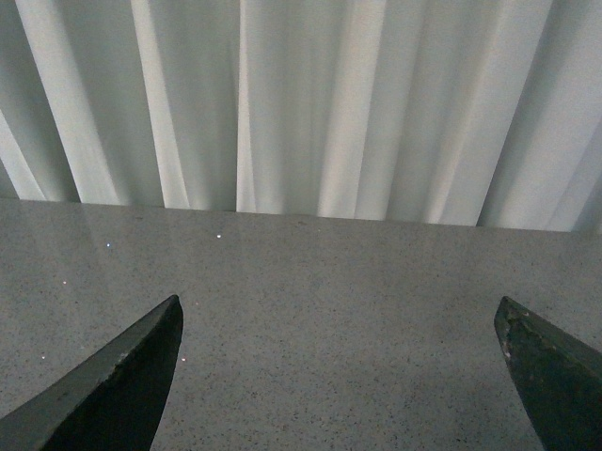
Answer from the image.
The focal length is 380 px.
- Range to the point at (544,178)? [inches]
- 24.1 in
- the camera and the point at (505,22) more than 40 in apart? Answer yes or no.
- no
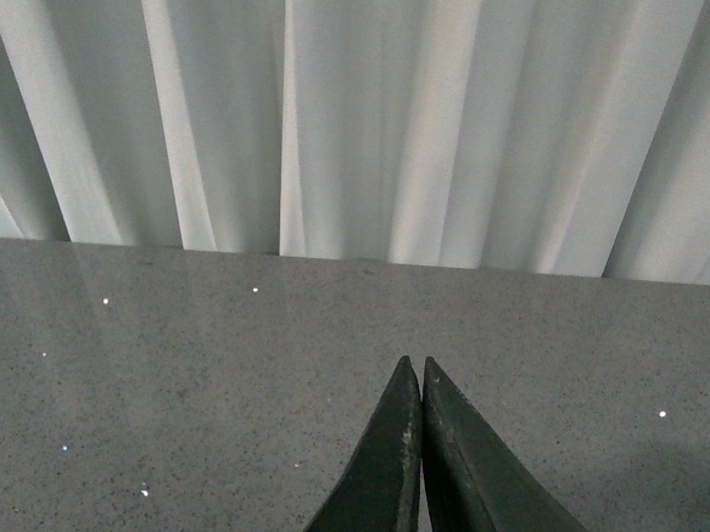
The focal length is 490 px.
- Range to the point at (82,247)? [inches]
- 26.4 in
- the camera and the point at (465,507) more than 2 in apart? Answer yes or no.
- yes
